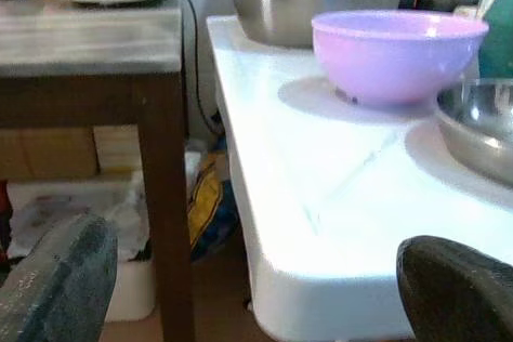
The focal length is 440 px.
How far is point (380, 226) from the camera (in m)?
0.23
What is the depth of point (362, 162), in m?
0.29
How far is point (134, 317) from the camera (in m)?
1.10
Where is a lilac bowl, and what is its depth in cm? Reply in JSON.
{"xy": [390, 56], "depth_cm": 32.9}
